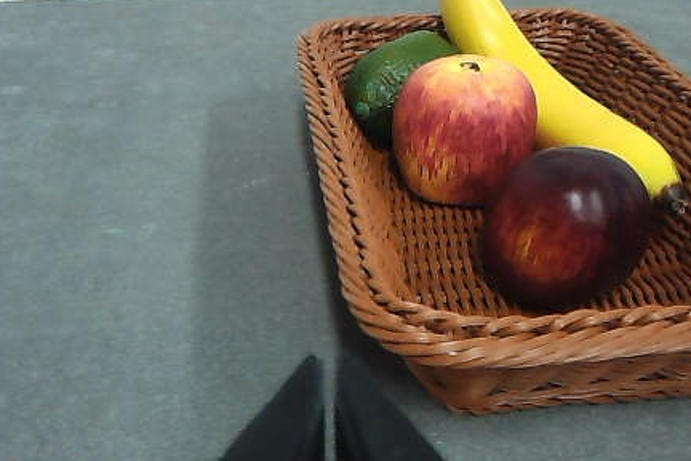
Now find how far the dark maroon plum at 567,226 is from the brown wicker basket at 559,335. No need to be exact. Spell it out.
Seven centimetres
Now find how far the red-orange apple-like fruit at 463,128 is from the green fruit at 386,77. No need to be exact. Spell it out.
Eight centimetres
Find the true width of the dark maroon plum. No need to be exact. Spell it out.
Six centimetres
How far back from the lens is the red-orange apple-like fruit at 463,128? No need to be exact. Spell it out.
Thirty-three centimetres
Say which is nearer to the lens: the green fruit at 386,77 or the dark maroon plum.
The dark maroon plum
